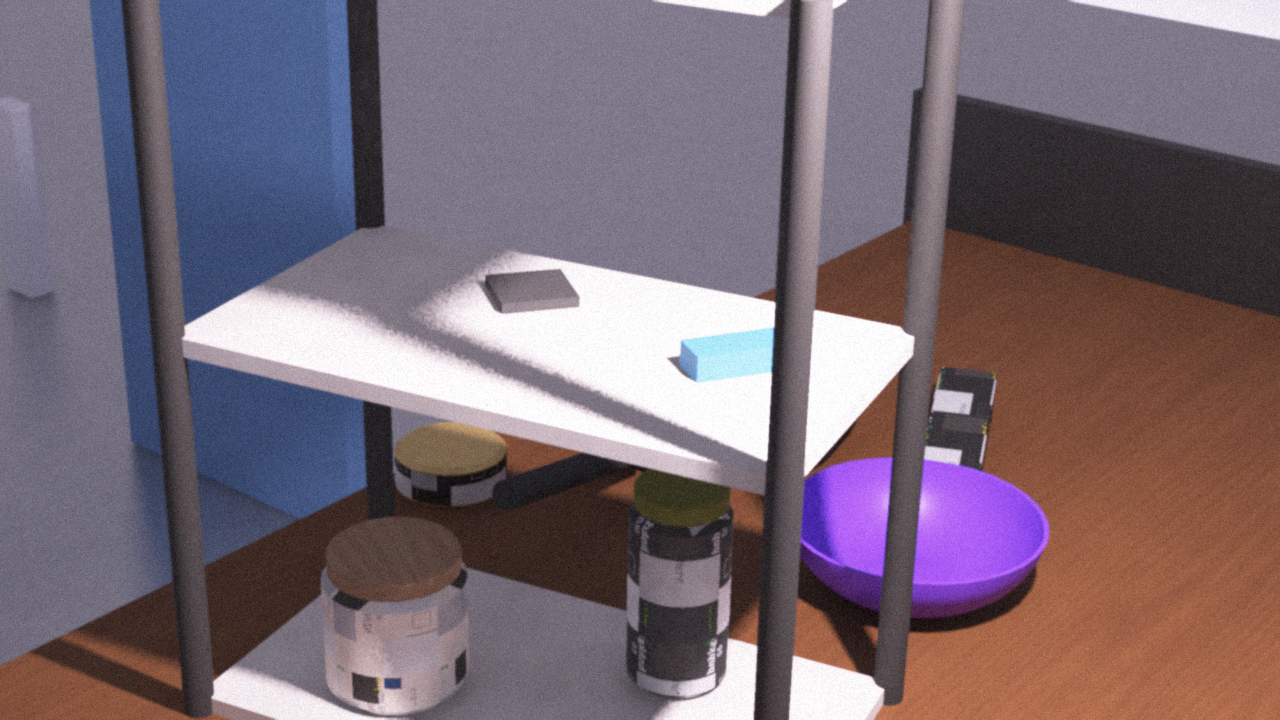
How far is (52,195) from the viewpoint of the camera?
424.0cm

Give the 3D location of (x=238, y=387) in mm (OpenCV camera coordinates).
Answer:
(-600, 41, 2939)

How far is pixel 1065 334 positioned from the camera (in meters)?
1.80

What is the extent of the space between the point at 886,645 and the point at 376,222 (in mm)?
427

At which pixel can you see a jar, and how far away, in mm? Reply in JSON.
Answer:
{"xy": [395, 615], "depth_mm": 1169}

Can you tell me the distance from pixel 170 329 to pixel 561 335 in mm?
221

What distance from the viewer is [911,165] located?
6.728 feet

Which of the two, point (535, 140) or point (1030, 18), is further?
point (1030, 18)

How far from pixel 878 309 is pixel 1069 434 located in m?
0.29

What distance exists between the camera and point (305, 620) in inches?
51.25

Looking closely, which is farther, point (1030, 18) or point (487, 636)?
point (1030, 18)

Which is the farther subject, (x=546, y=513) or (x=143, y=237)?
(x=546, y=513)

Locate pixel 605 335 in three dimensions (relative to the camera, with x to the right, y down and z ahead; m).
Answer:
(-0.020, -0.014, 1.135)

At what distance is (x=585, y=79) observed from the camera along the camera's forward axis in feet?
16.87

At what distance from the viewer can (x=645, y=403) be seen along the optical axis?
1.05 m

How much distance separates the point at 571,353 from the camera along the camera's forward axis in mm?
1111

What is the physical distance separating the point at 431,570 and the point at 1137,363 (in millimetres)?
808

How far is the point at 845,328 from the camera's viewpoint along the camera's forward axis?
115.2cm

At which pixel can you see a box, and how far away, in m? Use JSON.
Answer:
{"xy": [961, 417], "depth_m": 1.549}
